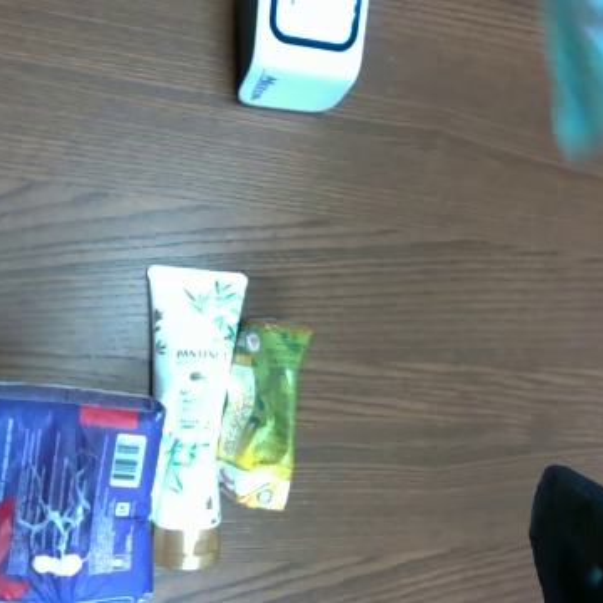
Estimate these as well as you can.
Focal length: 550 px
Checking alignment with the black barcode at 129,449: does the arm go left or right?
left
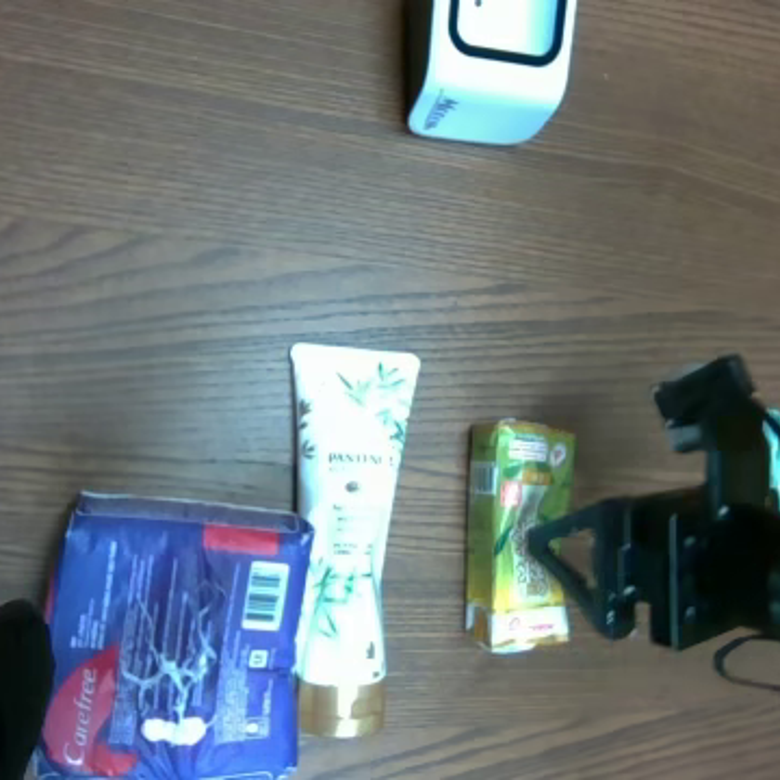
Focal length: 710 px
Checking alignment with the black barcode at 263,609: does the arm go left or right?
left
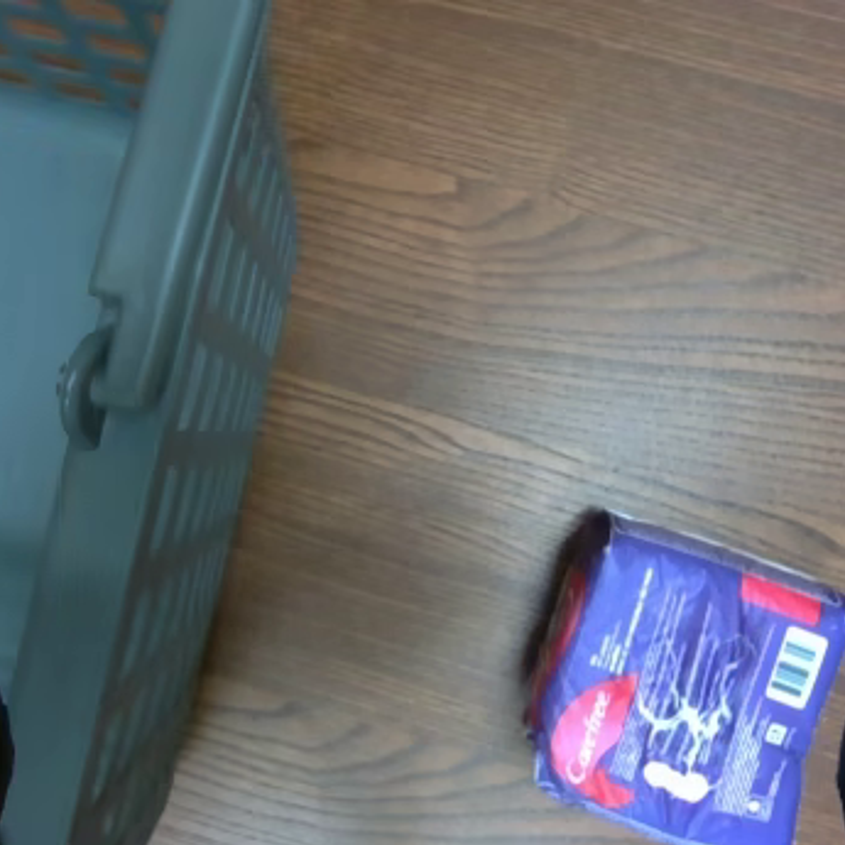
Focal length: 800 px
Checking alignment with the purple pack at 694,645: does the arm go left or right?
right
